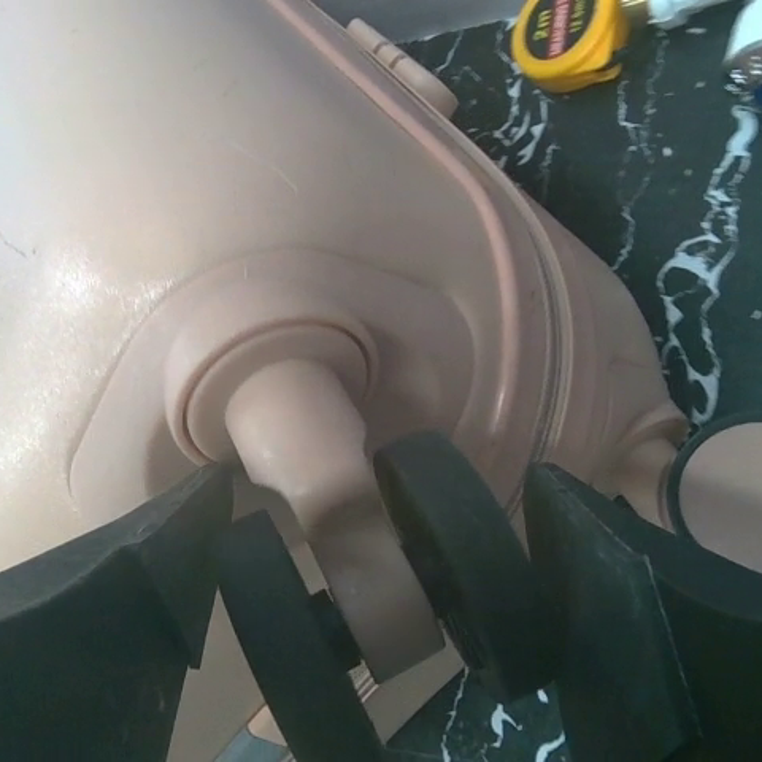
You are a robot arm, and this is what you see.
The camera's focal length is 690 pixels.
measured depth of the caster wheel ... 11.8cm
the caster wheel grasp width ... 2.0cm
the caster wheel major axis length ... 5.0cm
